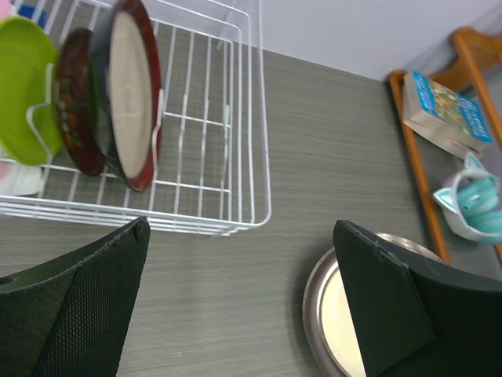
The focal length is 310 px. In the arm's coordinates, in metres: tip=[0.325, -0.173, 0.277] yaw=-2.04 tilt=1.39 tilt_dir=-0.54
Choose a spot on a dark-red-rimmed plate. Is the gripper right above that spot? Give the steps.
Dark-red-rimmed plate: pixel (124, 56)
Going straight down, the gripper lands at: (166, 303)
Error right in the image ≈ -0.090 m
Error up in the image ≈ 0.213 m
Image right, in the arm's axes = (cos(yaw), sin(yaw)) = (cos(-2.04), sin(-2.04)) = (-0.452, -0.892)
Image up, in the arm's axes = (-sin(yaw), cos(yaw)) = (0.892, -0.452)
Move = error right × image right + error up × image up = -0.090 × (-0.452, -0.892) + 0.213 × (0.892, -0.452) = (0.231, -0.016) m
Target = tip + move = (0.325, -0.173) + (0.231, -0.016) = (0.556, -0.189) m
Distance to move = √(0.231² + (-0.016)²) = 0.232 m
Lined up (within 0.02 m)? 0.232 ≥ 0.02, so no
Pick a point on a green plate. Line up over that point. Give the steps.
Green plate: pixel (27, 50)
Going straight down, the gripper lands at: (166, 303)
Error right in the image ≈ -0.184 m
Error up in the image ≈ 0.221 m
Image right, in the arm's axes = (cos(yaw), sin(yaw)) = (cos(-2.04), sin(-2.04)) = (-0.452, -0.892)
Image up, in the arm's axes = (-sin(yaw), cos(yaw)) = (0.892, -0.452)
Move = error right × image right + error up × image up = -0.184 × (-0.452, -0.892) + 0.221 × (0.892, -0.452) = (0.280, 0.064) m
Target = tip + move = (0.325, -0.173) + (0.280, 0.064) = (0.605, -0.109) m
Distance to move = √(0.280² + 0.064²) = 0.287 m
Lined up to begin with (within 0.02 m)? 0.287 ≥ 0.02, so no
